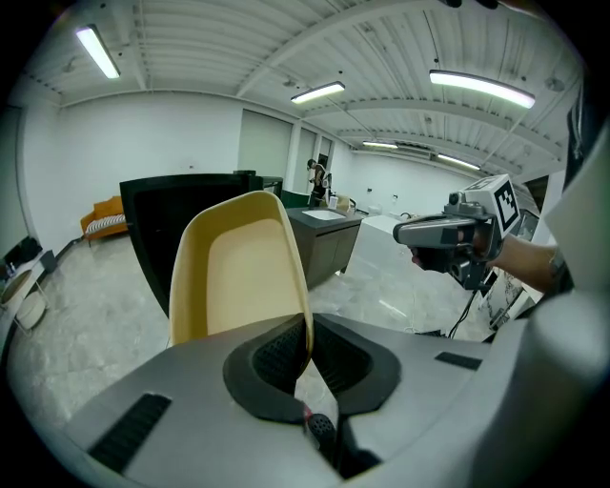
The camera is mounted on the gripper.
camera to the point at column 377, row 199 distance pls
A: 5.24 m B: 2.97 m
A
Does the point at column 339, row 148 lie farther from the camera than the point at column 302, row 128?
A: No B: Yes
B
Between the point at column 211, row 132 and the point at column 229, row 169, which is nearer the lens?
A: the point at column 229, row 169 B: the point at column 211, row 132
B
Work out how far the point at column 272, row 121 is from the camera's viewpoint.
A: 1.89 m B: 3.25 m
B
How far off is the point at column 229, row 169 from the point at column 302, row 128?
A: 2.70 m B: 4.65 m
A
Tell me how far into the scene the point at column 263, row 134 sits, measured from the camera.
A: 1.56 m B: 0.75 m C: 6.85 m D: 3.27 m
D
